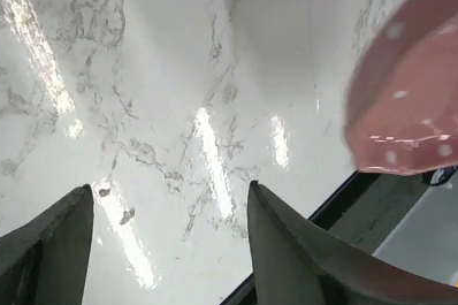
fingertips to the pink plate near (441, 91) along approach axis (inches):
1.5
